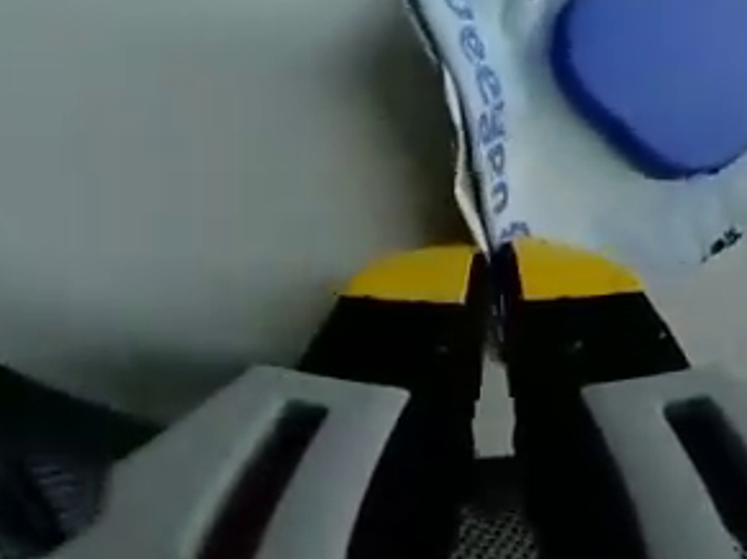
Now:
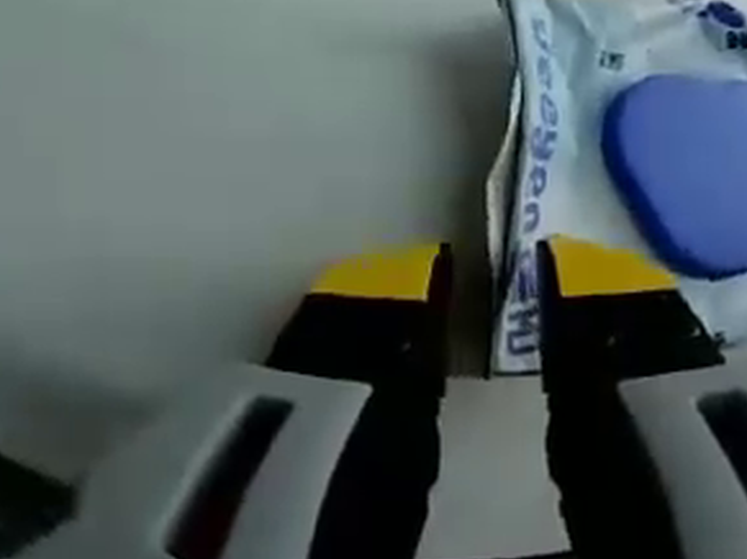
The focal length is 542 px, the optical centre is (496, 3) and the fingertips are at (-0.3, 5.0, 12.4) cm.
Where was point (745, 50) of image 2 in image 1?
out of view
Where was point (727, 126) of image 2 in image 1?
[690, 5]
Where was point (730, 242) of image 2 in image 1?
[713, 132]
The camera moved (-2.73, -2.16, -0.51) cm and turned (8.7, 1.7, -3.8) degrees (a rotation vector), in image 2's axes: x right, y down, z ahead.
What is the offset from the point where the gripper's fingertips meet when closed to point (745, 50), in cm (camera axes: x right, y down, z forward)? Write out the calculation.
In image 1: out of view, so can't triangulate
Depth by eye ≈ 20.7 cm
Right of the camera ≈ 10.3 cm
Down from the camera ≈ 1.9 cm
Offset = (right, down, depth) - fingertips = (10.3, 1.9, 20.7) - (-0.3, 5.0, 12.4) = (10.6, -3.1, 8.3) cm
Is that point where the fingertips would close? no
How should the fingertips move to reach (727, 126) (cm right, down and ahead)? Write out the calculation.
In image 1: (690, 5)
Lens distortion: too large to triangulate
Depth by eye ≈ 18.0 cm
Right of the camera ≈ 8.4 cm
Down from the camera ≈ 4.5 cm
Offset = (right, down, depth) - fingertips = (8.4, 4.5, 18.0) - (-0.3, 5.0, 12.4) = (8.7, -0.5, 5.6) cm
Is that point where the fingertips would close? no
